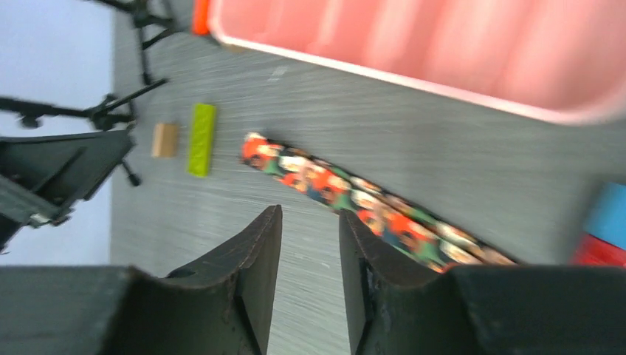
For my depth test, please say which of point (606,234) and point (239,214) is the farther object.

Point (239,214) is the more distant one.

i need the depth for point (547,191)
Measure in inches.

Maybe 8.6 inches.

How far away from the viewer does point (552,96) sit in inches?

8.4 inches, roughly.

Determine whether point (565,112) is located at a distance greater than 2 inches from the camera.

Yes

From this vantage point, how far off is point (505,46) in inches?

Approximately 9.0 inches.

